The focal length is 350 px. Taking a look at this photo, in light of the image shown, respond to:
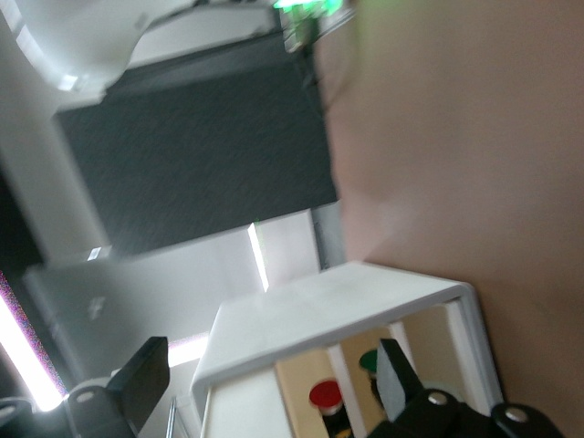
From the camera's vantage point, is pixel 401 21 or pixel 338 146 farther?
pixel 338 146

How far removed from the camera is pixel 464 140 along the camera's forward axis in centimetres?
32.0

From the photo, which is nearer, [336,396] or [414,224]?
[336,396]

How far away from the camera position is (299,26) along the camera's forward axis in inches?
21.81

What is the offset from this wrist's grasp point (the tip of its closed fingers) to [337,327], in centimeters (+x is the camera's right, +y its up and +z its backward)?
(5.1, -3.7, -17.2)

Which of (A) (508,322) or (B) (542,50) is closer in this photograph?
(B) (542,50)

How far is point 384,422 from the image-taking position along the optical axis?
0.09 metres

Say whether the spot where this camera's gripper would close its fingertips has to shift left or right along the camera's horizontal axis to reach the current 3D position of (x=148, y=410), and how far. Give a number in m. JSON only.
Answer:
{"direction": "left", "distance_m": 0.044}

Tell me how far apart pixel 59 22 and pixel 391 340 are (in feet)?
1.47

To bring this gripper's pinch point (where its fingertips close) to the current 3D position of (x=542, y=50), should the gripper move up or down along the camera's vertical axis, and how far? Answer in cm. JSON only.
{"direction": "up", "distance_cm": 17.3}

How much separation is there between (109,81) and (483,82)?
40.7 centimetres

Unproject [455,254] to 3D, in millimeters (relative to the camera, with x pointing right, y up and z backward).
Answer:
(173, -34, -380)

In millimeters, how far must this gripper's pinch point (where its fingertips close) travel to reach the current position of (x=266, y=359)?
169

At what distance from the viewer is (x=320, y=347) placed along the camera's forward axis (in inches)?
13.04

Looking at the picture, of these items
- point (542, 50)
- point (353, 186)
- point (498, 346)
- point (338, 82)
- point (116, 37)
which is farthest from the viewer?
point (353, 186)

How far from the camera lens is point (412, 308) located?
346 mm

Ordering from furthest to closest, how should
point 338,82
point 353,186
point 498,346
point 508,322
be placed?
point 353,186 > point 338,82 > point 498,346 > point 508,322

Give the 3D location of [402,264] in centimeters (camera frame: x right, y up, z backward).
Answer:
(16.0, -6.1, -52.2)

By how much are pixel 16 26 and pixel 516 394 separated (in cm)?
63.0

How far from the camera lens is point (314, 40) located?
2.003 ft

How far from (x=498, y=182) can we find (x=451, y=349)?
7.87 inches

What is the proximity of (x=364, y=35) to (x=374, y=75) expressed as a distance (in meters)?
0.05

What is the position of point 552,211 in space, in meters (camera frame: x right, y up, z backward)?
(0.182, 0.008, -0.248)

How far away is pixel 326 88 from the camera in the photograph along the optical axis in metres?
0.65

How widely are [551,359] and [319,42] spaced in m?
0.57

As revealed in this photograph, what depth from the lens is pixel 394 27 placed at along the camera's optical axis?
382 millimetres

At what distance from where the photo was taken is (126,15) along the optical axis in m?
0.39
